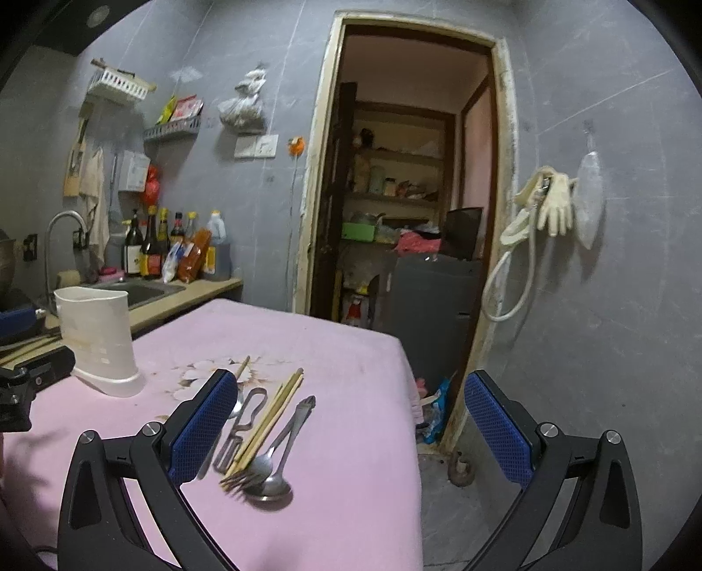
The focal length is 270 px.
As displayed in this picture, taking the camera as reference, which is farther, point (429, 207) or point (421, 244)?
point (429, 207)

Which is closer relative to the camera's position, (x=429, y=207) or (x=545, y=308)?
(x=545, y=308)

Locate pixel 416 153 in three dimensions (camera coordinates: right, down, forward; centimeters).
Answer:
(55.7, -113.4, 194.1)

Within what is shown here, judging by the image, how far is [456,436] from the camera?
3.406 feet

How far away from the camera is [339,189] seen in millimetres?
1698

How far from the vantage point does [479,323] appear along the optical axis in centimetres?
96.7

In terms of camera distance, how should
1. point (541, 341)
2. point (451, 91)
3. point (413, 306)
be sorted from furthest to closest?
point (451, 91) > point (413, 306) > point (541, 341)

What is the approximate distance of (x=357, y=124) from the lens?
1981mm

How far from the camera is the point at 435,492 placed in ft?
2.793

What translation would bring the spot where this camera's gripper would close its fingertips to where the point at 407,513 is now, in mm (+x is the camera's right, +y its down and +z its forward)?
(51, 154, 42)

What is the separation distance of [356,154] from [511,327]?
1.802 metres

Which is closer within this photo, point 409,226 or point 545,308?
point 545,308

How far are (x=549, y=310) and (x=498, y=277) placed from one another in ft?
0.766

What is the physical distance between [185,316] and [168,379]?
25.9cm

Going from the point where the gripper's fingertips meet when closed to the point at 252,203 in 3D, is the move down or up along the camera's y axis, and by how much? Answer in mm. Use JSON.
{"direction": "up", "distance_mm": 365}

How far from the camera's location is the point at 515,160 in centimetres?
77.4

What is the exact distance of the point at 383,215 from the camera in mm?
2059

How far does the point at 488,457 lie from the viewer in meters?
0.821

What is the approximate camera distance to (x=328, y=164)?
1.001 m

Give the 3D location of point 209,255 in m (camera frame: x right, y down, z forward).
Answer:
(-0.486, -0.132, 0.856)

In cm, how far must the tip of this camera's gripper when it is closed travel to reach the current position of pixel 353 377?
28.3

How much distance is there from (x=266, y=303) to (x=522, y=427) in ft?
3.250

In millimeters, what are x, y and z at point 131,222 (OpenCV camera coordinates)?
(-835, -270, 765)

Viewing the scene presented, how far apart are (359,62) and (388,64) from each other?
0.238m

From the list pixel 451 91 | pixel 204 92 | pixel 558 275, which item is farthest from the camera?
pixel 451 91

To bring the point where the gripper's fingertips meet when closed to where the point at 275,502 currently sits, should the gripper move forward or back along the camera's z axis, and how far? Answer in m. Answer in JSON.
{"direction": "forward", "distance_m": 0.043}

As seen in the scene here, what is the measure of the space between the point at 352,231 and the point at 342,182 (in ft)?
1.285
